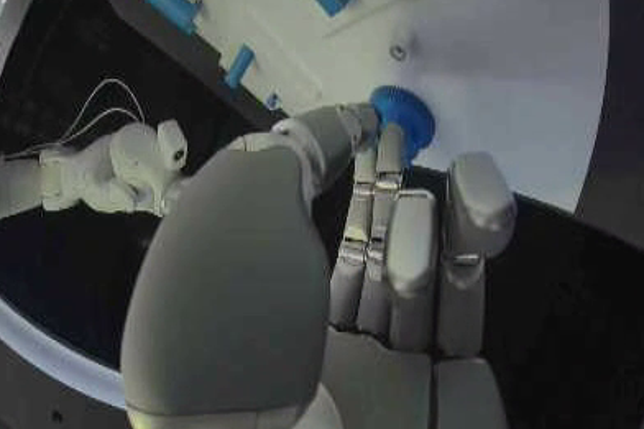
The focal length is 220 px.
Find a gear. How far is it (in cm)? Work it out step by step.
Pixel: (401, 117)
Opposite edges: (389, 85), (423, 149)
Size in the image = √((423 − 389)² + (149 − 85)²) = 72 px
Physical size ≈ 5.5 cm
Distance from the camera = focal length × physical size / size in the image = 220 × 5.5 / 72 = 16.8 cm
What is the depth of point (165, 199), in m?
0.308
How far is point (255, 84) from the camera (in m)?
0.299
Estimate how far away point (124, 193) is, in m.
0.284
